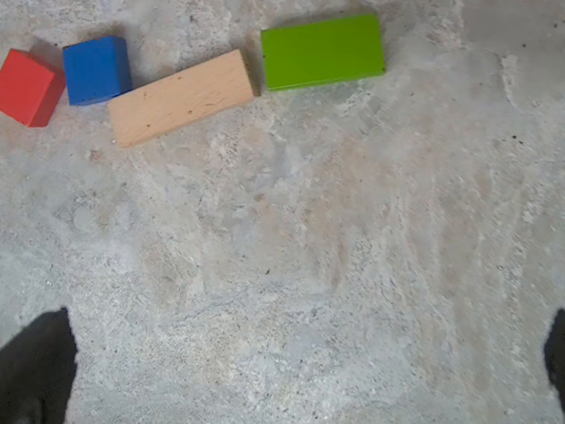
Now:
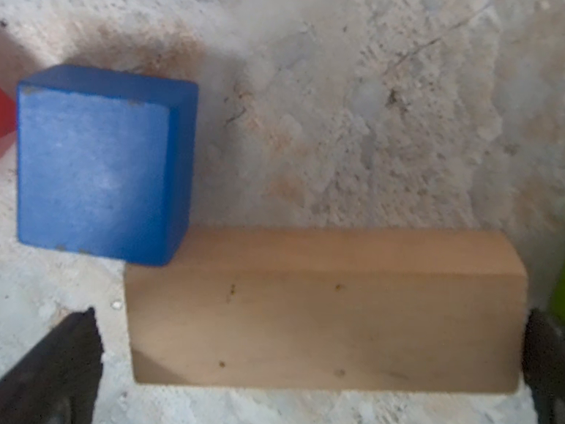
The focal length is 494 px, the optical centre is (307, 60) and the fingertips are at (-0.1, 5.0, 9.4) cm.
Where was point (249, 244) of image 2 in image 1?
[152, 85]
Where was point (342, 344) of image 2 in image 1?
[188, 101]
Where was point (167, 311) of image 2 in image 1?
[125, 113]
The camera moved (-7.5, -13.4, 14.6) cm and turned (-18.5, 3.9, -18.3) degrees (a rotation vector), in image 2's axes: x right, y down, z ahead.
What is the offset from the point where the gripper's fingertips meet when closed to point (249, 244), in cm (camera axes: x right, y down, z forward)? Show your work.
In image 1: (152, 85)
Lens distortion: small
Without the rotation = (152, 85) rotated by (18.5, -3.9, 18.3) degrees = (132, -138)
Parallax in y = -138 - 244 = -382 px
Pixels from centre = -138 - 60 = -198 px
Depth = (focal length * move down - pixels from centre * move ahead) / parallax = (494 * (-13.4) - (-198) * 14.6) / (-382) = (-6619.6 - (-2890.8)) / (-382) = -3728.8 / (-382) = 9.8 cm
Right of the camera ≈ -1.1 cm
Down from the camera ≈ 3.4 cm
Offset = (right, down, depth) - fingertips = (-1.1, 3.4, 9.8) - (-0.1, 5.0, 9.4) = (-1.0, -1.6, 0.4) cm
Between the fingers? maybe
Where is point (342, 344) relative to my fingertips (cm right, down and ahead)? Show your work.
In image 1: (188, 101)
Lens distortion: small
Without the rotation = (188, 101) rotated by (18.5, -3.9, 18.3) degrees = (166, -107)
Parallax in y = -107 - 344 = -451 px
Pixels from centre = -107 - 60 = -167 px
Depth = (focal length * move down - pixels from centre * move ahead) / parallax = (494 * (-13.4) - (-167) * 14.6) / (-451) = (-6619.6 - (-2438.2)) / (-451) = -4181.4 / (-451) = 9.3 cm
Right of the camera ≈ 0.7 cm
Down from the camera ≈ 5.0 cm
Offset = (right, down, depth) - fingertips = (0.7, 5.0, 9.3) - (-0.1, 5.0, 9.4) = (0.8, 0.0, -0.1) cm
Between the fingers? yes
